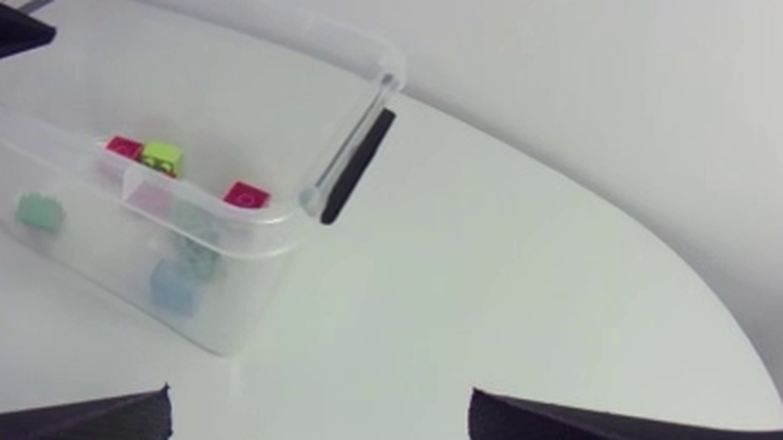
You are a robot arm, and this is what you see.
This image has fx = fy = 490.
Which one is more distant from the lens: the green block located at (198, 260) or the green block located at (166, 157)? the green block located at (166, 157)
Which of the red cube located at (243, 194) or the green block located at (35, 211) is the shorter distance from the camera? the green block
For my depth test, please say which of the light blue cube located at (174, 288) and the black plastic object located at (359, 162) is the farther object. the light blue cube
